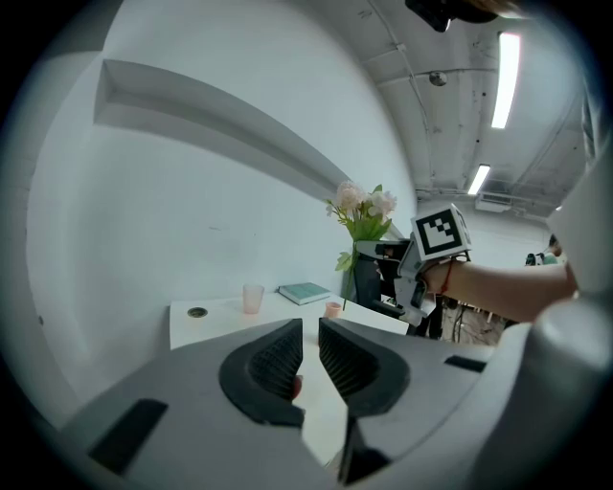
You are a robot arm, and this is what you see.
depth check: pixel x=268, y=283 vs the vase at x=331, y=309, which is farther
Pixel x=268, y=283.
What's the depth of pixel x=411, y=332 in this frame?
The depth is 95.6 centimeters.
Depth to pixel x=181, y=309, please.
Looks like 37.0 centimeters.
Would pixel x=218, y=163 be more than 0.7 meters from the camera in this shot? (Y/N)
N.
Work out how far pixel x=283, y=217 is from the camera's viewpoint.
About 73.4 centimeters from the camera.
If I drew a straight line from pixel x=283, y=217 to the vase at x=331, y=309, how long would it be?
Roughly 51.4 centimeters.
